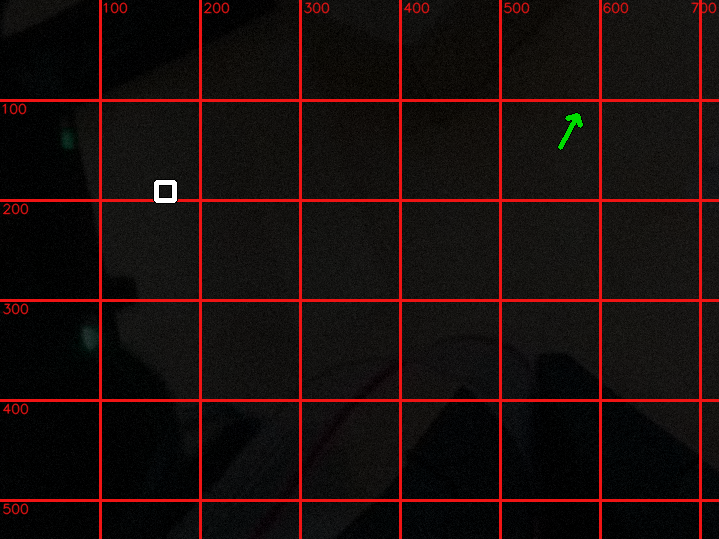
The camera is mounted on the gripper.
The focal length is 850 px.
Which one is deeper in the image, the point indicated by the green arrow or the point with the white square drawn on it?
The point with the white square drawn on it is further away.
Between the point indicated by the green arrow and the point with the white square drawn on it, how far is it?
Around 21.6cm, point to point.
